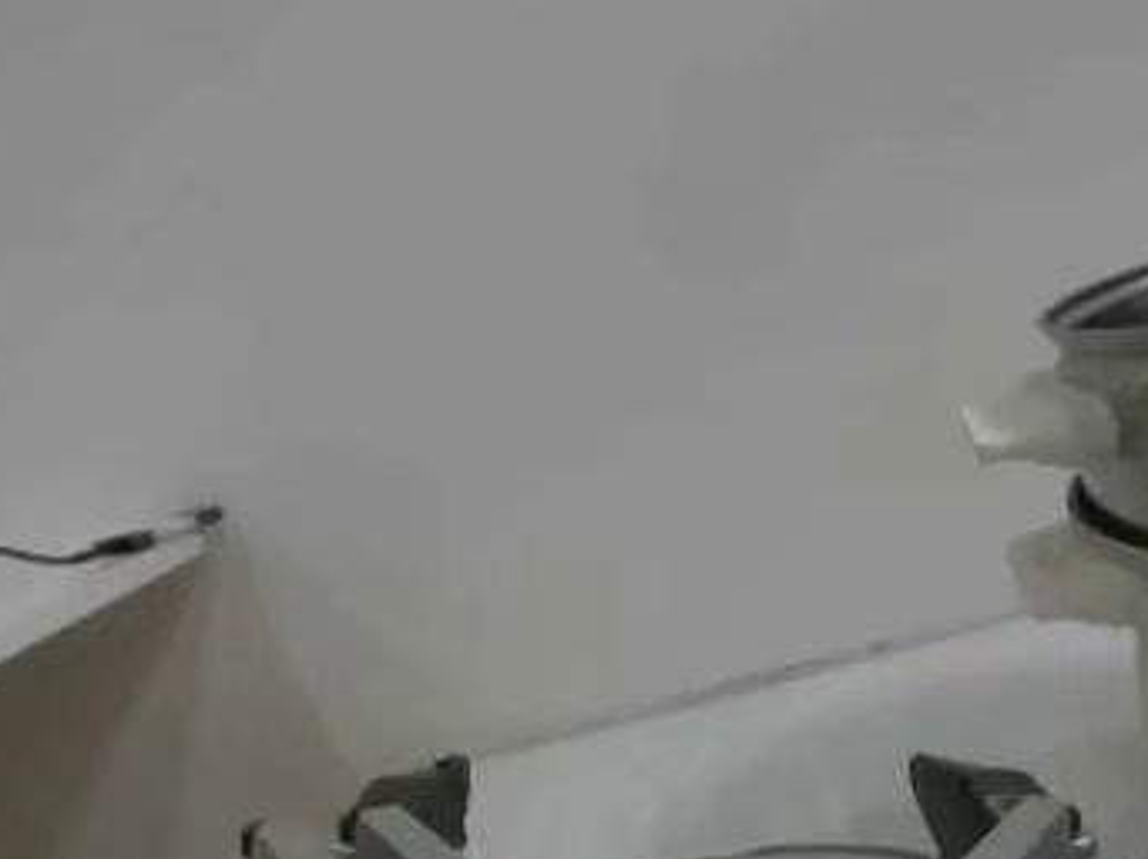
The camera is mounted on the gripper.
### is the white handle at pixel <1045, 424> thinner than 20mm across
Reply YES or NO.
NO.

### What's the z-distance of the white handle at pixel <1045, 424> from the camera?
Somewhere near 0.377m.

